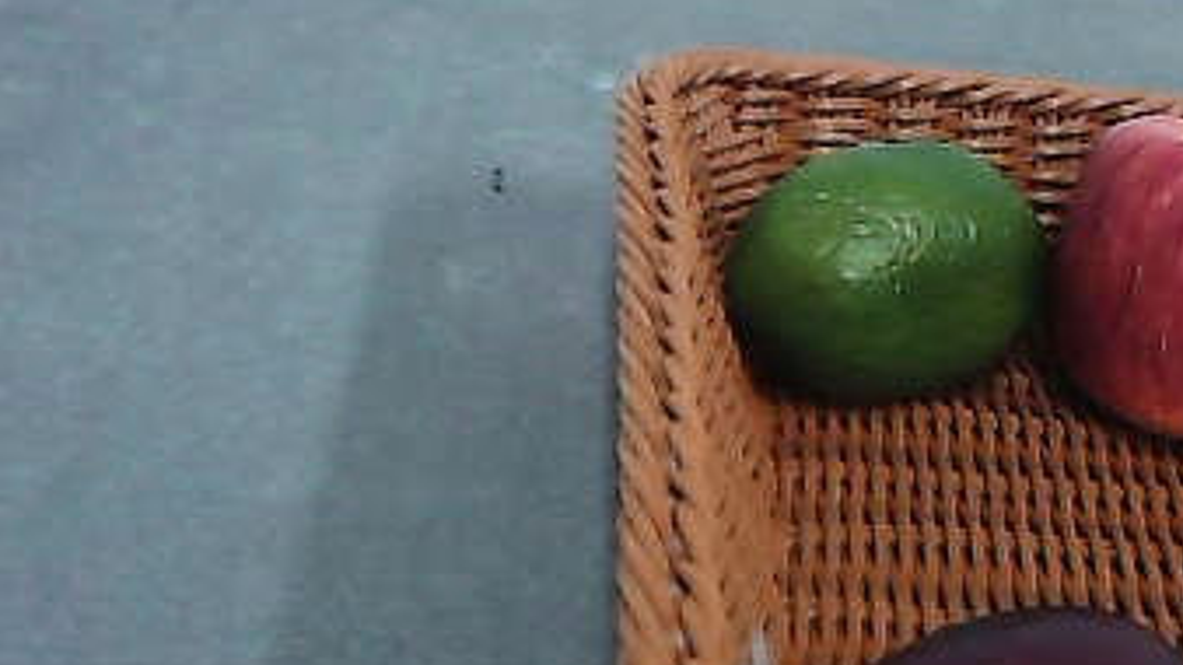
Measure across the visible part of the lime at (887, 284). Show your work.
Actual size: about 5.6 cm
Edges: (866, 146), (905, 395)
Size in the image = sqrt((905 - 866)^2 + (395 - 146)^2) = 252 px
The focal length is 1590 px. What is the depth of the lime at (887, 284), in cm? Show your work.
Distance = focal length * actual size / size in the image = 1590 * 5.6 / 252 = 35.3 cm
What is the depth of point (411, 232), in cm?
43.2
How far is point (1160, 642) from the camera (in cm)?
22.7
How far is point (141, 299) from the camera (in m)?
0.39
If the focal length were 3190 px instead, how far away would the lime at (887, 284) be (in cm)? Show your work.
Distance = focal length * actual size / size in the image = 3190 * 5.6 / 252 = 70.9 cm
